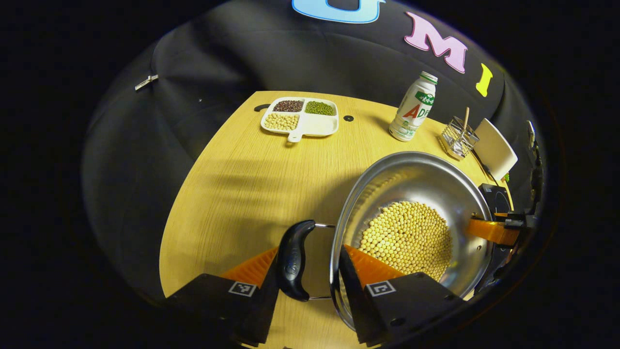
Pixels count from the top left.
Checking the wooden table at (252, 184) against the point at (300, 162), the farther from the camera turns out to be the point at (300, 162).
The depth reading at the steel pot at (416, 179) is 18.6 centimetres.
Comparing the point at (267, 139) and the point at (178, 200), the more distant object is the point at (267, 139).
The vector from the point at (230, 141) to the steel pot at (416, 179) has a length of 32.5 centimetres.
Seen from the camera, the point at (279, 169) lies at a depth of 23.2 centimetres.
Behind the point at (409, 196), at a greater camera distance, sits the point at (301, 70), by 18.4 centimetres.
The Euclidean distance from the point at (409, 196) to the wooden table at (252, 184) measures 23.4 centimetres.
